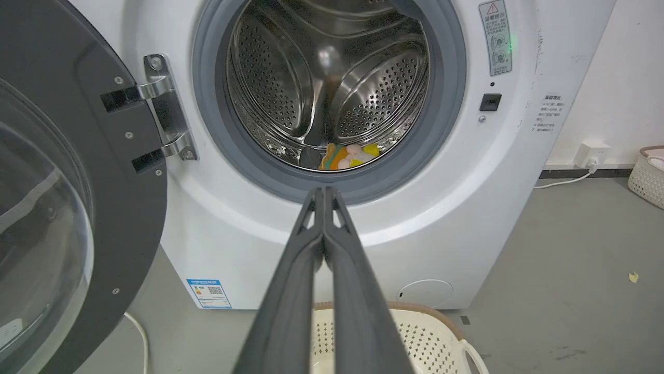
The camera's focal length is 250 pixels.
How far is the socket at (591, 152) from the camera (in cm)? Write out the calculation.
Actual size ≈ 11.0 cm
Edges: (585, 168), (597, 140)
Size in the image = √((597 − 585)² + (168 − 140)²) = 30 px
Depth = focal length × actual size / size in the image = 250 × 11.0 / 30 = 91.7 cm
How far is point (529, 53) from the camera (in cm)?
27.7
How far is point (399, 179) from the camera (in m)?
0.385
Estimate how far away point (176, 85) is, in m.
0.319
